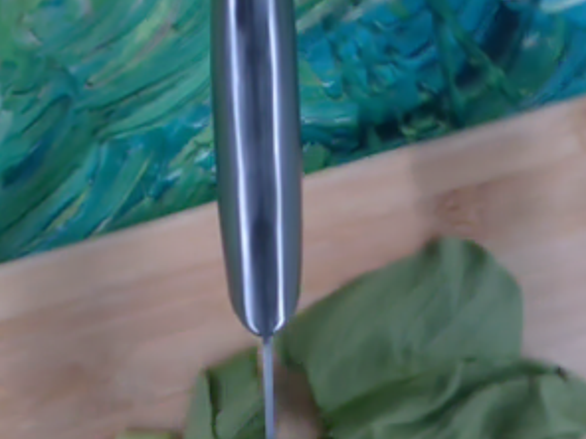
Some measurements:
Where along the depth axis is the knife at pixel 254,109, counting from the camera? Approximately 0.132 m.
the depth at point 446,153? I'd say 0.224 m.
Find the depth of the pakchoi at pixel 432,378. It's 0.212 m away.
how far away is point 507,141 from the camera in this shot Its depth is about 0.224 m.
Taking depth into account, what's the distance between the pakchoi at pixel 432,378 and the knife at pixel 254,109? About 0.113 m apart.
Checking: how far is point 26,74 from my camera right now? That's 0.236 m.
